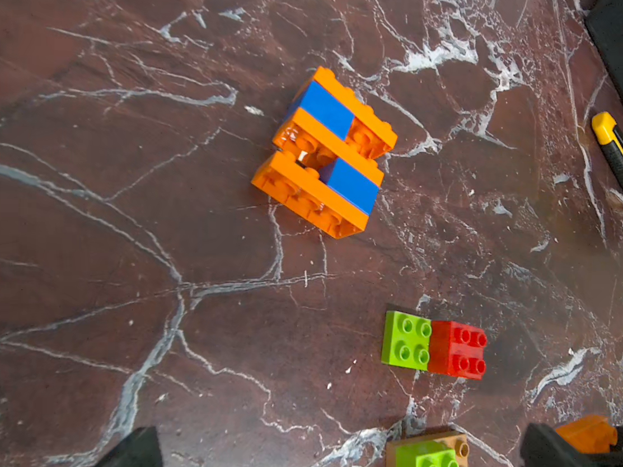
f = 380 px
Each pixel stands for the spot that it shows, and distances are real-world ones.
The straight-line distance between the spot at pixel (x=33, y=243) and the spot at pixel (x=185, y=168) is 7.2 cm.
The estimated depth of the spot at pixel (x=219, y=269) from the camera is 20.5 cm.
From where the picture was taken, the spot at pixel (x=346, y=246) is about 24.3 cm away.
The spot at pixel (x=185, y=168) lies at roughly 20.4 cm from the camera.
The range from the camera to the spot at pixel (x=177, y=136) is 20.5 cm.
